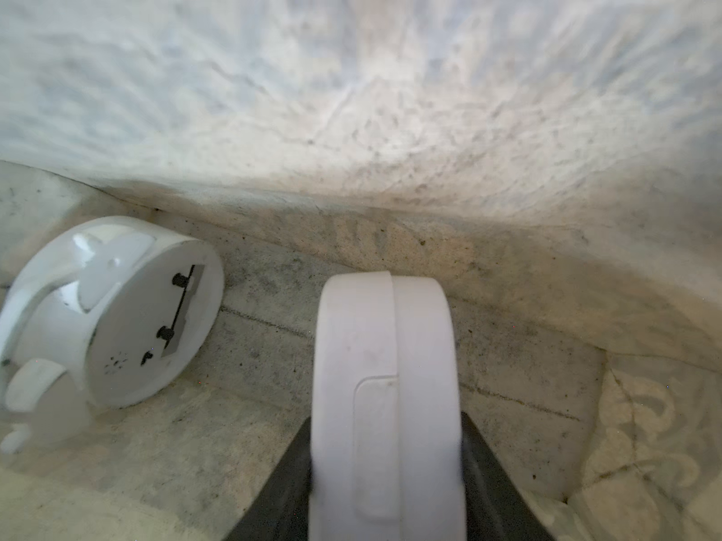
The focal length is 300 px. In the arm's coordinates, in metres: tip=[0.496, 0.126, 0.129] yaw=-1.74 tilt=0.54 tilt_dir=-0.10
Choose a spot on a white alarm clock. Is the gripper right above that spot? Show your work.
White alarm clock: pixel (160, 311)
Going straight down, the gripper lands at: (390, 433)
Offset right in the image ≈ -0.126 m
Offset up in the image ≈ 0.029 m
Image right, in the arm's axes = (cos(yaw), sin(yaw)) = (cos(-1.74), sin(-1.74)) = (-0.168, -0.986)
Image up, in the arm's axes = (-sin(yaw), cos(yaw)) = (0.986, -0.168)
Move = offset right × image right + offset up × image up = -0.126 × (-0.168, -0.986) + 0.029 × (0.986, -0.168) = (0.050, 0.119) m
Goal = tip + move = (0.496, 0.126) + (0.050, 0.119) = (0.546, 0.245) m
Length of the move = √(0.050² + 0.119²) = 0.129 m
Lined up (within 0.02 m)? 0.129 ≥ 0.02, so no
